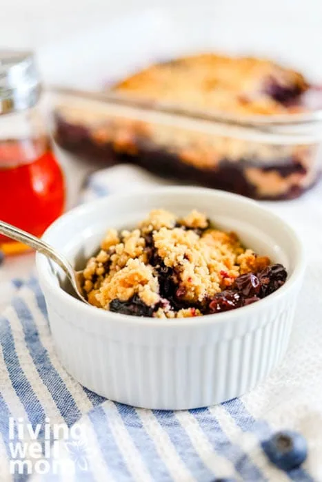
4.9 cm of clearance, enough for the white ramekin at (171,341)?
no

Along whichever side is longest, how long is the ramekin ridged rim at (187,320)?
about 9.5 cm

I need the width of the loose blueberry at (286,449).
about 1.5 cm

